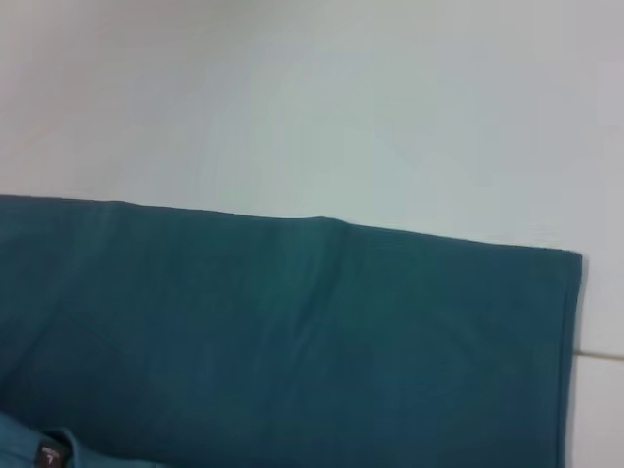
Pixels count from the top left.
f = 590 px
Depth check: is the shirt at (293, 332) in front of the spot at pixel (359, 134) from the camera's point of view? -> yes
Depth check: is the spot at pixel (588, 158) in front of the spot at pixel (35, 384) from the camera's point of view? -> no
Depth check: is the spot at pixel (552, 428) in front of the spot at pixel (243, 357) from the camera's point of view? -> yes
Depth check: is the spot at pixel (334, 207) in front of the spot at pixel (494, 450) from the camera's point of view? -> no
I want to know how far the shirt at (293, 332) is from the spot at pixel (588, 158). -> Roughly 26.5cm.
